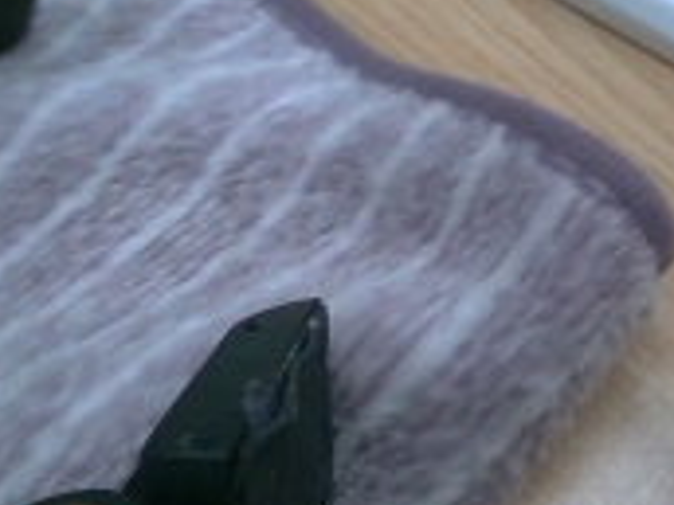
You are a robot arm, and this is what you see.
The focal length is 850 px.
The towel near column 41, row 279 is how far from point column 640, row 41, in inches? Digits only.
4.3
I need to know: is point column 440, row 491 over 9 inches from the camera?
No.
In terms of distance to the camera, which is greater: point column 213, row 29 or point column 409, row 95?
point column 213, row 29
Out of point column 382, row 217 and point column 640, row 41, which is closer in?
point column 382, row 217
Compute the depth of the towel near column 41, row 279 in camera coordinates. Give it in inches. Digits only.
5.4
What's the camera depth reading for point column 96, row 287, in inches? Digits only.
5.2
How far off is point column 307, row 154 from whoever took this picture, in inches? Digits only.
5.0
